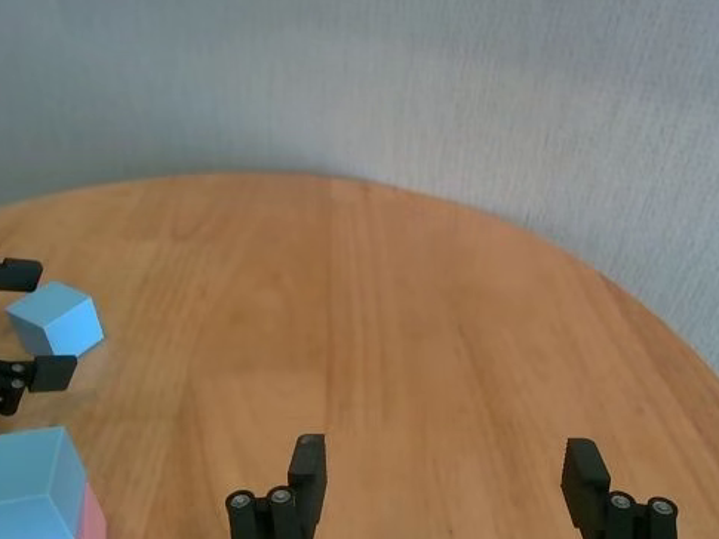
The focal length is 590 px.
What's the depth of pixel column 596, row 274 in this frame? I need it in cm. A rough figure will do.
41 centimeters

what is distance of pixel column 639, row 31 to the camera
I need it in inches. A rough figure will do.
14 inches

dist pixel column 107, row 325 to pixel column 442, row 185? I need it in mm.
277 millimeters

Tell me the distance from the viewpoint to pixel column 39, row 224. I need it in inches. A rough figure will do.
18 inches

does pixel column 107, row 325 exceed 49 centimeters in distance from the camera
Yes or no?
No

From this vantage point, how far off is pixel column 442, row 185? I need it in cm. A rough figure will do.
49 centimeters

